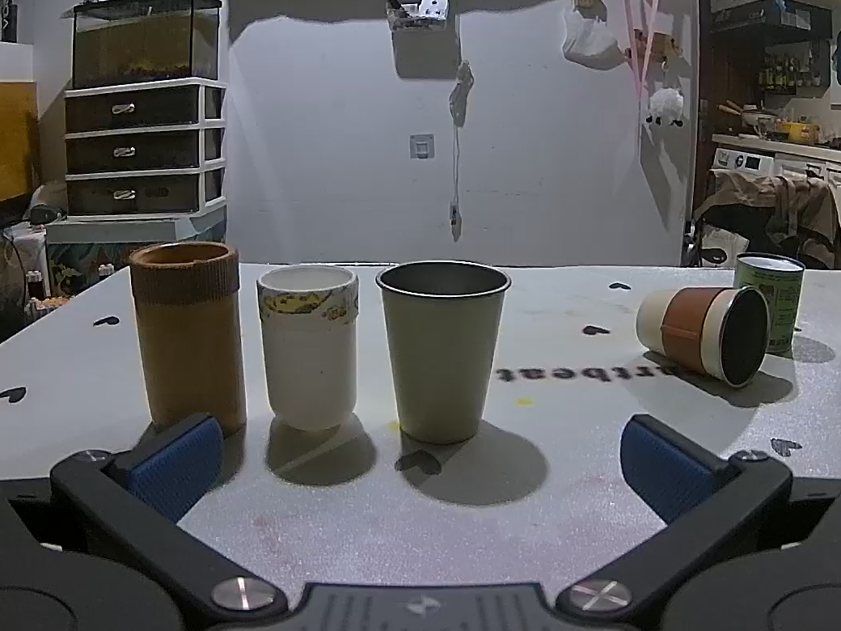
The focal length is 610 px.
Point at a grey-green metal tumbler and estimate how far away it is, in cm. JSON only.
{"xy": [441, 348], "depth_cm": 35.6}
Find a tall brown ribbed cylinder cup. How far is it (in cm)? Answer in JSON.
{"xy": [187, 332], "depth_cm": 34.8}
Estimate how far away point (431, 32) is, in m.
1.280
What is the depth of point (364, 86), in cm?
131.7
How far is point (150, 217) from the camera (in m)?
1.129
